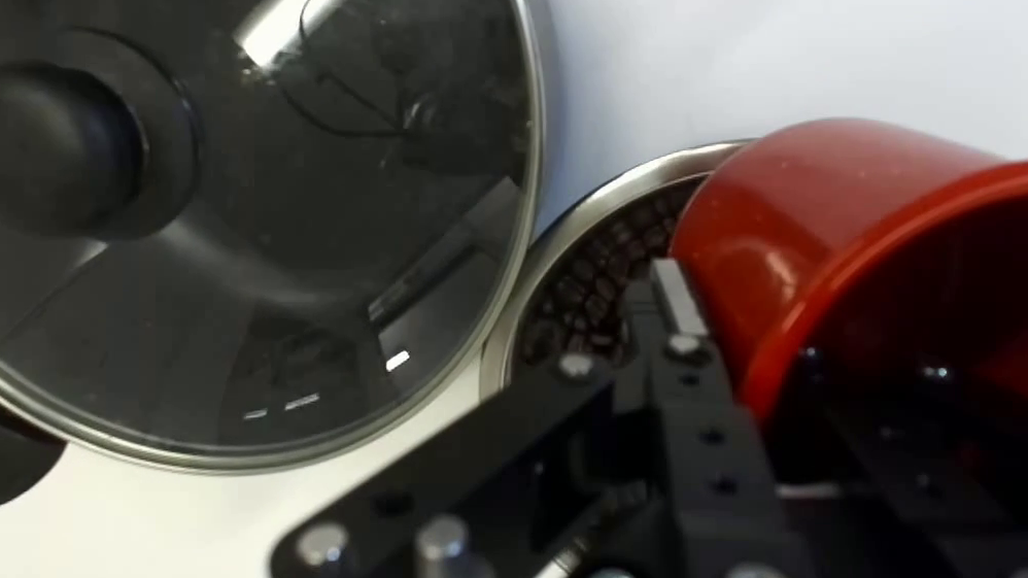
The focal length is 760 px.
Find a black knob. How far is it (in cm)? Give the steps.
Location: (49, 138)
Edge pixels: (30, 231), (67, 69)
Span in pixels = sqrt((67 - 30)^2 + (231 - 69)^2) = 166 px
Real span: about 4.4 cm
Depth = focal length * real span / span in pixels = 760 * 4.4 / 166 = 20.1 cm
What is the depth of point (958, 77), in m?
0.300
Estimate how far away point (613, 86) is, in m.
0.324
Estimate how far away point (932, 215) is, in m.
0.116
